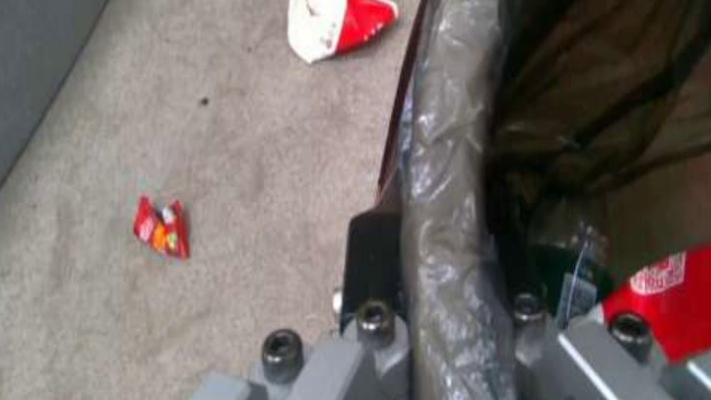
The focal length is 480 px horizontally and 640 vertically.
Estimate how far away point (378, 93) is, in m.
0.635
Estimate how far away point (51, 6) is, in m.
0.643
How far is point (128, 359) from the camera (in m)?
0.522
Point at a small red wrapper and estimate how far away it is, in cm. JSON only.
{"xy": [161, 230], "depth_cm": 57.2}
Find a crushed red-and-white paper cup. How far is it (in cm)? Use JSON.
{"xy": [334, 15], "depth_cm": 64.4}
